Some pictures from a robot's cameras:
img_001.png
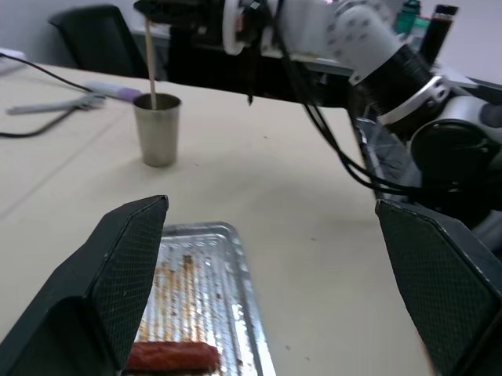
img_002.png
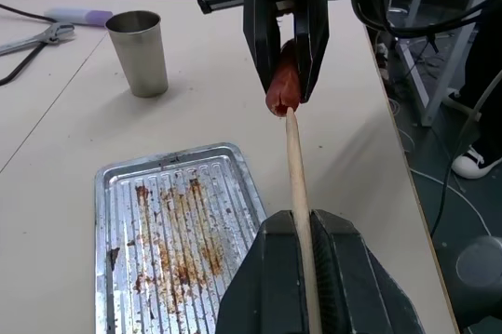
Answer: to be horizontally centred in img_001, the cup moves right.
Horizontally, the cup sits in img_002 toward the left.
